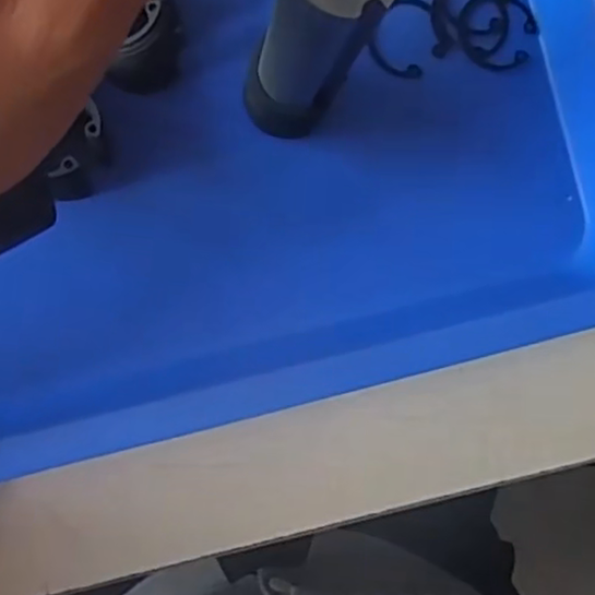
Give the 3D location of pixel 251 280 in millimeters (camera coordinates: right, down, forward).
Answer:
(-20, -8, 312)

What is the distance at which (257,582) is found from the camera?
35.8 centimetres

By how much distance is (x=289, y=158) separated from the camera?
12.30 inches

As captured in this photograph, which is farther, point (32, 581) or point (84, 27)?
point (32, 581)

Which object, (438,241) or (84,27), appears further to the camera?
(438,241)

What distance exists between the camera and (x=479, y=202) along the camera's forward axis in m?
0.314

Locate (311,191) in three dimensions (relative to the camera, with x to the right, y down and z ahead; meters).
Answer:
(0.006, -0.047, 0.315)

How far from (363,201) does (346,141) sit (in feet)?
0.090

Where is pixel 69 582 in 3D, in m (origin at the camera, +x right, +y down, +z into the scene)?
(-0.087, 0.108, 0.288)

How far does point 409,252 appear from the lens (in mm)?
317

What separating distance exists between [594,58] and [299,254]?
0.492 ft

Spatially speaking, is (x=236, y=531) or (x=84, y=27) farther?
(x=236, y=531)

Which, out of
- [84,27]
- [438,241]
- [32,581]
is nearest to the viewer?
[84,27]

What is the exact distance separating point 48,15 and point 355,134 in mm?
217

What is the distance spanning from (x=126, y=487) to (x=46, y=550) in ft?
0.119

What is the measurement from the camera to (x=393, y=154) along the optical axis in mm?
315

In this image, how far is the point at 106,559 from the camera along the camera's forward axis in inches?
11.44

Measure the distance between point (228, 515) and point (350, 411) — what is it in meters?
0.065

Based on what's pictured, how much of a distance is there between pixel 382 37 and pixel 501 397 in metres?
0.165

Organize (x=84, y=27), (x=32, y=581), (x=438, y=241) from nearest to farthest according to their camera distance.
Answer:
(x=84, y=27) → (x=32, y=581) → (x=438, y=241)

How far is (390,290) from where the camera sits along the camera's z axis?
1.045 feet

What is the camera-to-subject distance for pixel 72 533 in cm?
28.8

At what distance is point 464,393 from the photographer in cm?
31.4
